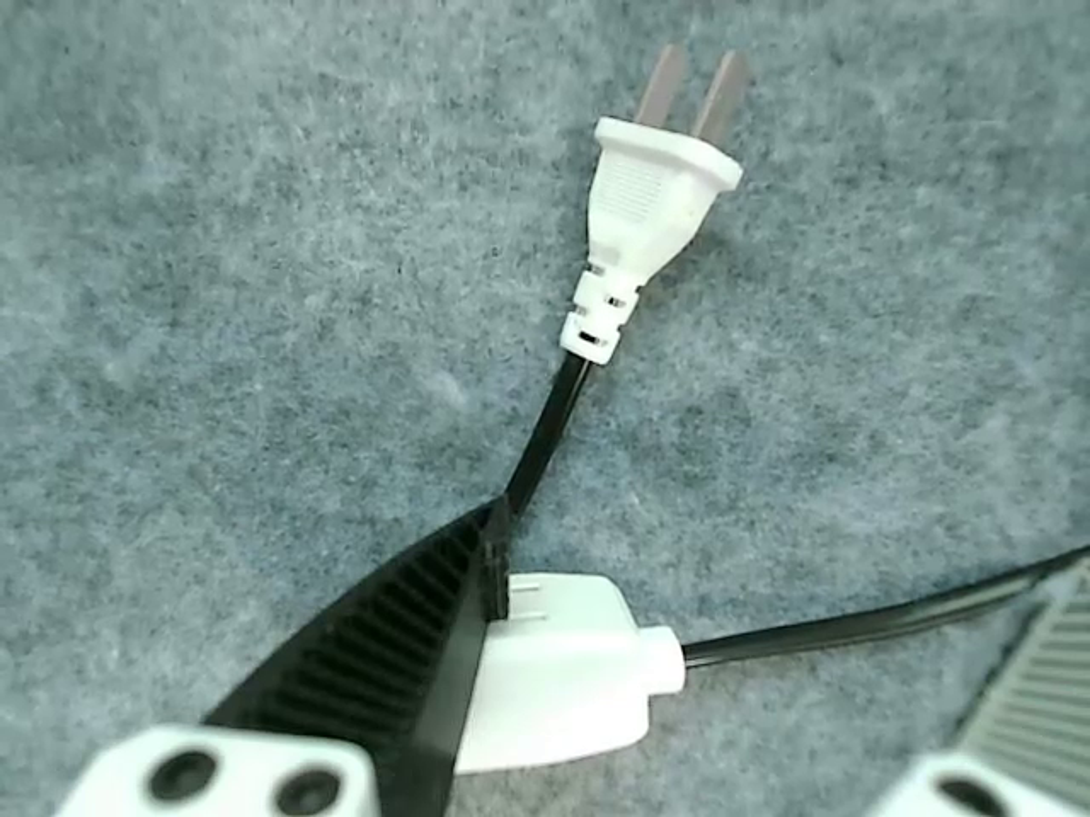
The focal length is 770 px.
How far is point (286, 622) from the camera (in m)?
0.14
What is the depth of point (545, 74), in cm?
13.7
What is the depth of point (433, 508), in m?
0.14
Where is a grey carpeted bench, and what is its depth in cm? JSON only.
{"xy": [223, 305], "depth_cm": 14.2}
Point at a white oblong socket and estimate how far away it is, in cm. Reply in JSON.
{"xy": [562, 671], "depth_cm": 11.4}
